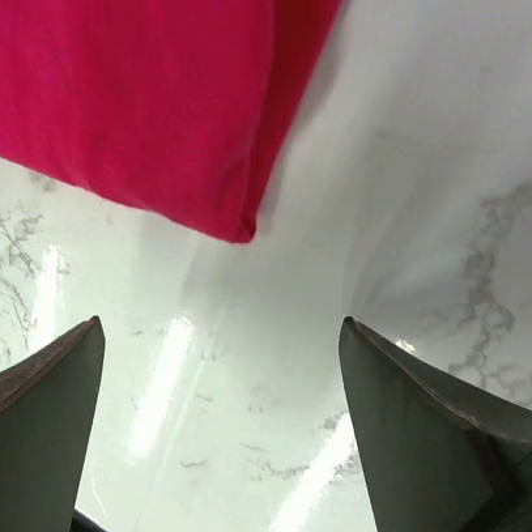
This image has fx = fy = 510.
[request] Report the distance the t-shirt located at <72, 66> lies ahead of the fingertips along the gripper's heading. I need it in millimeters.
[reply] 45 millimeters
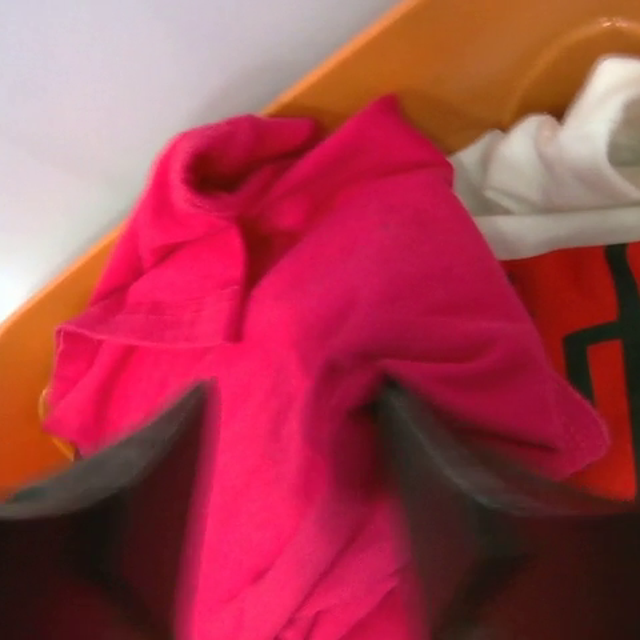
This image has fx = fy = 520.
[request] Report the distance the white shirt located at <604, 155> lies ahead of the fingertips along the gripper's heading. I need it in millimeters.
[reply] 61 millimeters
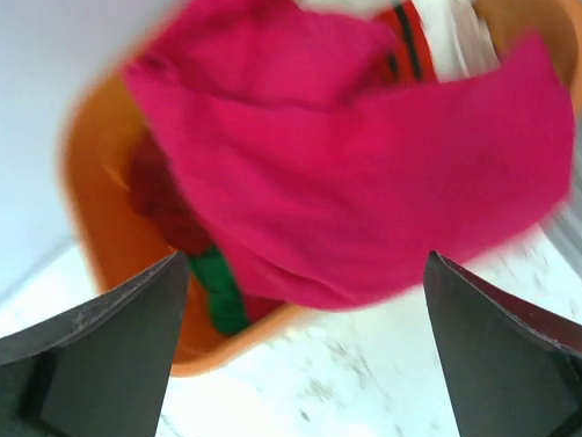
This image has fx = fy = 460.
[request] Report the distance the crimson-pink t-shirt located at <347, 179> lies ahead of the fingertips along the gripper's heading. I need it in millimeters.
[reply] 140 millimeters
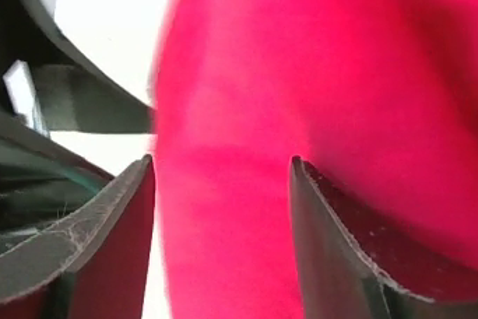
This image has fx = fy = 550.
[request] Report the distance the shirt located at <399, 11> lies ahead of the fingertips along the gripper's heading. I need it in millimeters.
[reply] 27 millimeters
